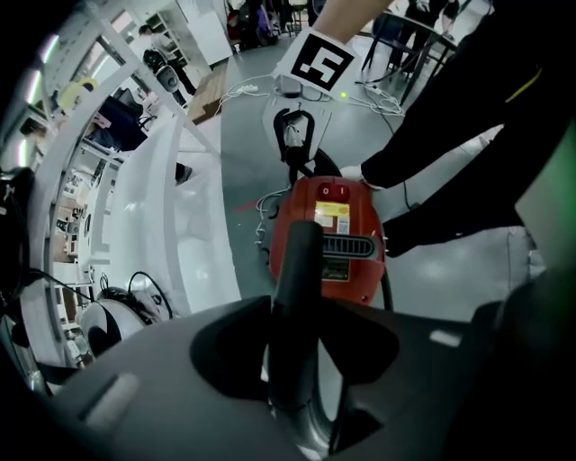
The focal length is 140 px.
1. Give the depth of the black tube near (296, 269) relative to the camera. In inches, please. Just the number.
3.9
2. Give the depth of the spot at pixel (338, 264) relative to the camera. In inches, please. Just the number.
8.1
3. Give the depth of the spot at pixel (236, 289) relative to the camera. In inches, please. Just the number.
28.9
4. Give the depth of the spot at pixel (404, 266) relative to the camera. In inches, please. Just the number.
22.3
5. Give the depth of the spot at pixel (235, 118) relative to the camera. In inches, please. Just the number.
32.7
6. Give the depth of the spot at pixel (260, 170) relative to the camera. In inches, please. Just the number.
28.6
